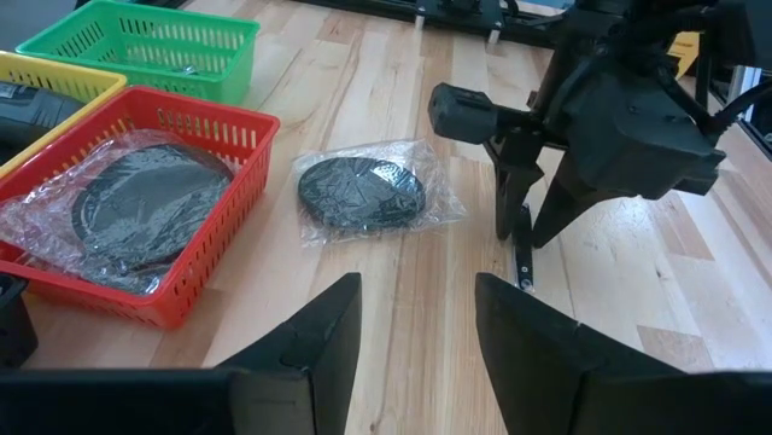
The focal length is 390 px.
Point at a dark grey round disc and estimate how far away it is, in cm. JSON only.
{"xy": [360, 193], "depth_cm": 29.8}
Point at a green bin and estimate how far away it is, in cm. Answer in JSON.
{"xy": [181, 52], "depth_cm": 38.4}
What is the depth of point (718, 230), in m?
0.340
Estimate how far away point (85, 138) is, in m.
0.244
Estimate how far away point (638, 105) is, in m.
0.193
